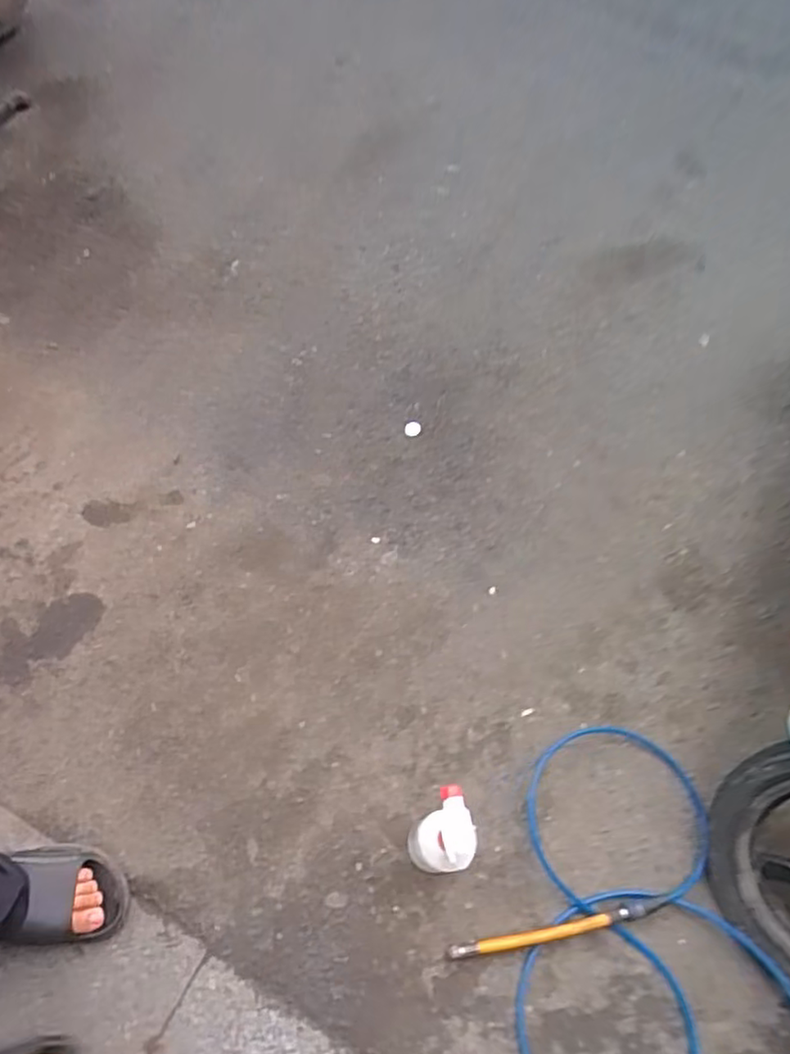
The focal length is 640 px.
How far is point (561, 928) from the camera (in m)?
0.853
